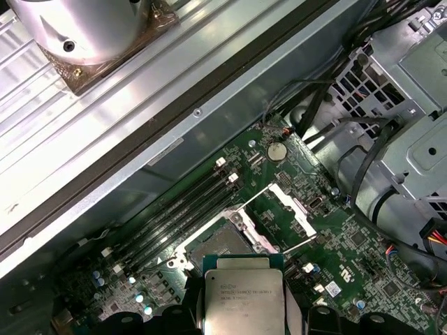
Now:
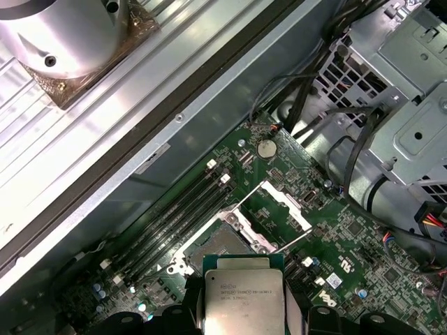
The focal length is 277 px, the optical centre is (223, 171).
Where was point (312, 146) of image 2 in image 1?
[322, 153]
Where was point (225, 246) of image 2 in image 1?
[227, 245]
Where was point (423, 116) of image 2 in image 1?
[439, 132]
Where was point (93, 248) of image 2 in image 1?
[96, 236]
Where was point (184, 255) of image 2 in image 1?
[185, 250]
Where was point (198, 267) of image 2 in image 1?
[198, 263]
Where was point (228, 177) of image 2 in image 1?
[236, 176]
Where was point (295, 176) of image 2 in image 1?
[302, 181]
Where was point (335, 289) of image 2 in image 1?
[333, 297]
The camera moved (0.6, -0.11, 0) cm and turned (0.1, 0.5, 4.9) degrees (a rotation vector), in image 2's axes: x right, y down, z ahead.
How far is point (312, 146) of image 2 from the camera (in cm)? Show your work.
In image 1: (322, 153)
Lens distortion: small
Without the rotation = (322, 153) rotated by (-0.1, -0.5, -4.9) degrees = (317, 145)
Shift in x = 317 − 312 = 5 px, too small to triangulate
Depth by eye ≈ 31.0 cm
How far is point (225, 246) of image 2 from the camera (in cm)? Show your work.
In image 1: (227, 245)
Lens distortion: small
Without the rotation = (227, 245) rotated by (-0.1, -0.5, -4.9) degrees = (231, 245)
Shift in x = 231 − 225 = 6 px, too small to triangulate
Depth by eye ≈ 28.6 cm
